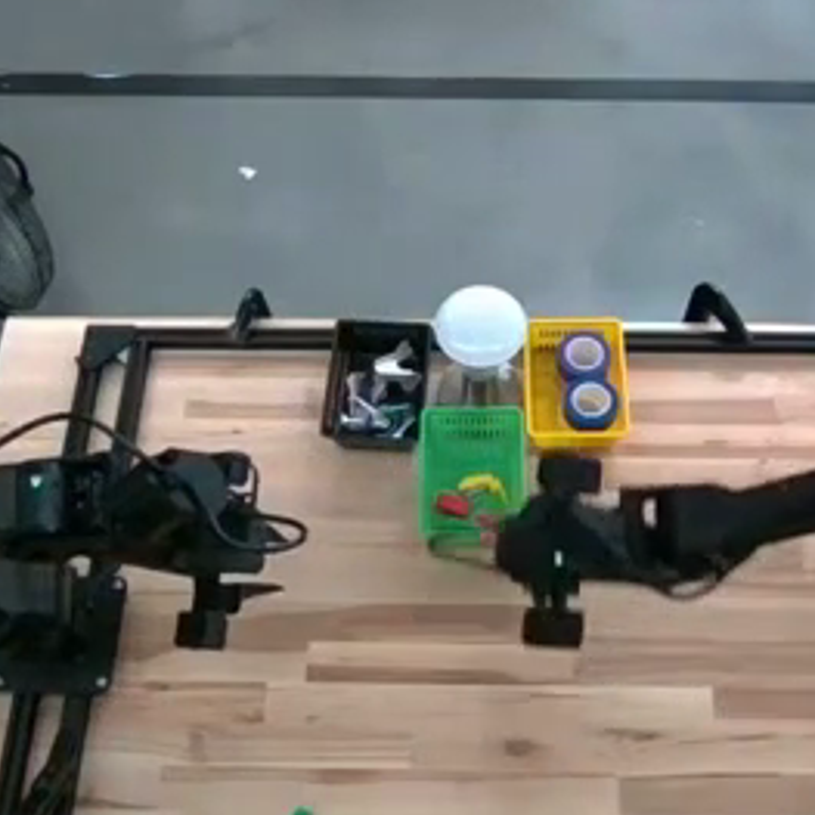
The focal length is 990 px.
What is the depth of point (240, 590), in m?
0.896
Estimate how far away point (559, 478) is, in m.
0.934
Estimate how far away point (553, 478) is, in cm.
93.5
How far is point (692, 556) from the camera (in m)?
0.784
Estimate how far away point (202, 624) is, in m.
0.870
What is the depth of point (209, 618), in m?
0.872
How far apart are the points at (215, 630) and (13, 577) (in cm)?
19.5
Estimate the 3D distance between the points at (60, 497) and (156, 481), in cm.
7.9
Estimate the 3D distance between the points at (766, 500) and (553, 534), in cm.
16.9
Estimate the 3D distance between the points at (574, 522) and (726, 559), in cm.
12.4
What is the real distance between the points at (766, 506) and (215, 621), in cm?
47.9
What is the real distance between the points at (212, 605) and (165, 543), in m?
0.078
